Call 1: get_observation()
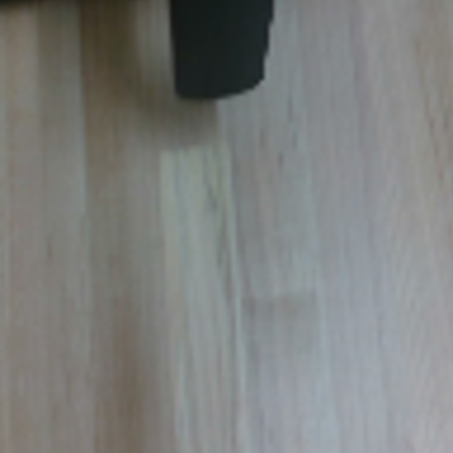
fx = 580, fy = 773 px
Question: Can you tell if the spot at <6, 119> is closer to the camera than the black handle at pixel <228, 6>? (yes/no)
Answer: No

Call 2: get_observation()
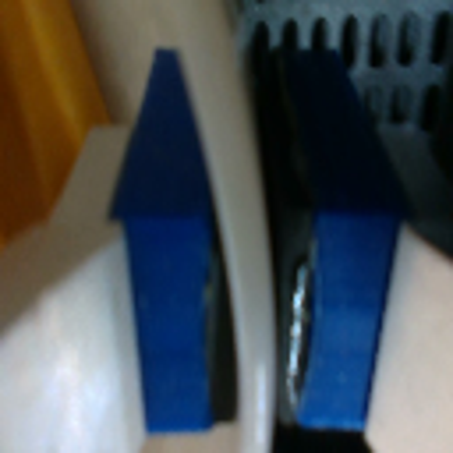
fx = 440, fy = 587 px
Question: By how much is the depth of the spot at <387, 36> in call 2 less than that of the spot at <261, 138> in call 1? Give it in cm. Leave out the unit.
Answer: 10.9

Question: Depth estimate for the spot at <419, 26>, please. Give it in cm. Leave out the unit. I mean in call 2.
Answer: 15.7

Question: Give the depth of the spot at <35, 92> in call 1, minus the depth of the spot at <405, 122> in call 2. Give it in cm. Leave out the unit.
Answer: 9.8

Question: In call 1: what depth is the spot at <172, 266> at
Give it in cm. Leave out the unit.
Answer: 25.7

